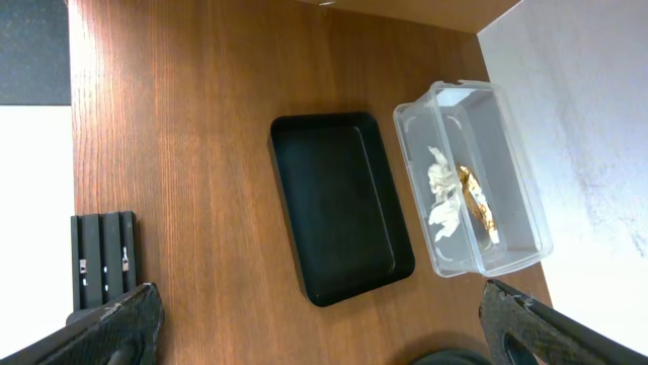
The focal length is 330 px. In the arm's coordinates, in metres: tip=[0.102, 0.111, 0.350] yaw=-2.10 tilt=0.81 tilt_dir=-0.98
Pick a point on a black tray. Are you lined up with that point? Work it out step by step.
Black tray: at (349, 239)
Spot straight below the gripper: (205, 274)
Offset right in the image ≈ 0.206 m
Offset up in the image ≈ 0.053 m
Image right, in the arm's axes = (cos(yaw), sin(yaw)) = (cos(-2.10), sin(-2.10)) = (-0.505, -0.863)
Image up, in the arm's axes = (-sin(yaw), cos(yaw)) = (0.863, -0.505)
Move = offset right · image right + offset up · image up = 0.206 · (-0.505, -0.863) + 0.053 · (0.863, -0.505) = (-0.058, -0.205) m
Target = tip + move = (0.102, 0.111) + (-0.058, -0.205) = (0.044, -0.094) m
Length of the move = √((-0.058)² + (-0.205)²) = 0.213 m
Lined up (within 0.02 m)? 0.213 ≥ 0.02, so no
